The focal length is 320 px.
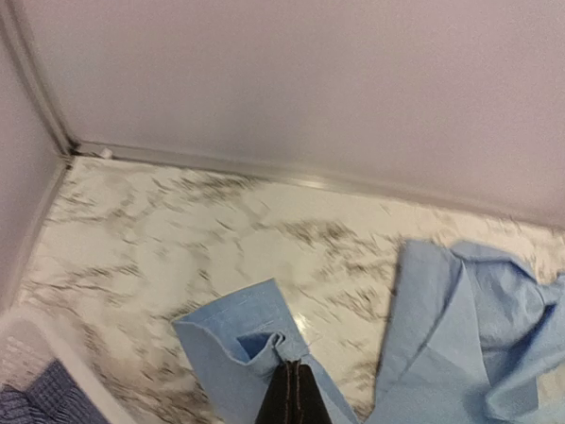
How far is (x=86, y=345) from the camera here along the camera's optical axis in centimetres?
30.4

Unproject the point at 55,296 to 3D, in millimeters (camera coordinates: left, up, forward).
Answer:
(290, -106, 327)

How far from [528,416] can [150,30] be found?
0.688 meters

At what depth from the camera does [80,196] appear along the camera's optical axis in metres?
0.404

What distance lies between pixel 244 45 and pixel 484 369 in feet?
1.628

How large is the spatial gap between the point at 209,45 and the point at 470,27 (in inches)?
11.01

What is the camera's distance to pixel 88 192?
0.409 m

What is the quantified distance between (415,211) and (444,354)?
0.711ft

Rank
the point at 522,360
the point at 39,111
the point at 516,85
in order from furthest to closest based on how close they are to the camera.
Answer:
the point at 39,111 > the point at 522,360 > the point at 516,85

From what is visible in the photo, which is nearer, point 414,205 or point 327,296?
point 327,296

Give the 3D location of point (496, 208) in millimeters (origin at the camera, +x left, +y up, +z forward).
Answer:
(-384, 7, 484)

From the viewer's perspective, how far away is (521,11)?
0.214 metres

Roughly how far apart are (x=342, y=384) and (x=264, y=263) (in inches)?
6.82

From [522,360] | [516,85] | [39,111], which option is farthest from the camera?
[39,111]

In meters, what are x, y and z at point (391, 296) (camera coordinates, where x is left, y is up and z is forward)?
(-0.140, -0.108, 0.383)

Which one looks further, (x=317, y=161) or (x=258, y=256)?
(x=317, y=161)

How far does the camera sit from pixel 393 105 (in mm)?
353

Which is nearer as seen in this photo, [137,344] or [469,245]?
[137,344]

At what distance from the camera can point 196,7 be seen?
273mm

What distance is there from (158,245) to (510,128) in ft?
1.609

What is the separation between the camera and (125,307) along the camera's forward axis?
1.105 feet

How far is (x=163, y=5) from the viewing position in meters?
0.270

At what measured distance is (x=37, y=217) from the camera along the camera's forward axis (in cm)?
38.0
